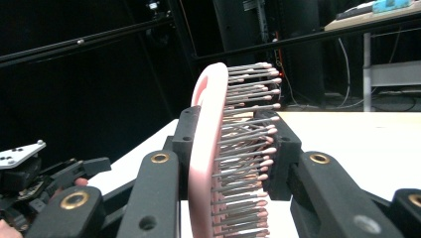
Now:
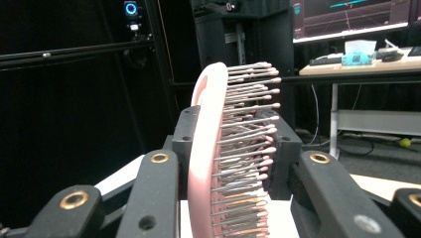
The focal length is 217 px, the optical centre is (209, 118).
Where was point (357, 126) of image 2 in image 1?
[395, 81]
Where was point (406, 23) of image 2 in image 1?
out of view
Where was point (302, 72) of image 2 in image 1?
[328, 27]
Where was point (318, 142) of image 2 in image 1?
[350, 103]
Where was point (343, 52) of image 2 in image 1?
[374, 0]
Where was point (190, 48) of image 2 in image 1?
[209, 19]
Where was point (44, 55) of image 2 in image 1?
[78, 42]
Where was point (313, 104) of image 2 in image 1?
[343, 63]
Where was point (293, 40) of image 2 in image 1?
out of view
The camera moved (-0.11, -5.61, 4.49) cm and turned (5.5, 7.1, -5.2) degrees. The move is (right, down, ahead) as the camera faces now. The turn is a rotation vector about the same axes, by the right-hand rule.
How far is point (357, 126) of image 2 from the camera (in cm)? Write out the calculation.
In image 1: (395, 81)
Lens distortion: small
Corrected for the turn = (395, 81) rotated by (-5.5, -7.1, 5.2) degrees = (353, 119)
Disparity in y = 119 - 126 = -7 px, too small to triangulate
Depth ≈ 151.2 cm
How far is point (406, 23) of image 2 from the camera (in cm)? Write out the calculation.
In image 1: out of view, so can't triangulate
Depth ≈ 117.7 cm
